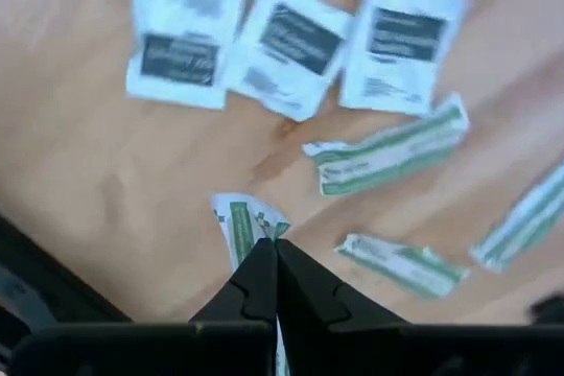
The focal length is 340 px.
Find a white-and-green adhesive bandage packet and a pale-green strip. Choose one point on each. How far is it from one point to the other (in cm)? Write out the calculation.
White-and-green adhesive bandage packet: at (403, 149), depth ≈ 18.5 cm
Pale-green strip: at (424, 161), depth ≈ 18.9 cm
Difference across the image ≈ 1.5 cm
Depth difference = 18.9 - 18.5 = 0.4 cm
Straight-line distance = sqrt(difference across the image^2 + depth difference^2) = sqrt(1.5^2 + 0.4^2) = 1.6 cm
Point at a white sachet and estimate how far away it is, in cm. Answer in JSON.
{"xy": [406, 30], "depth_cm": 16.0}
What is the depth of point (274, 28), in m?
0.156
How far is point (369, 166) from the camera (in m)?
0.188
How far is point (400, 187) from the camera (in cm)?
19.5
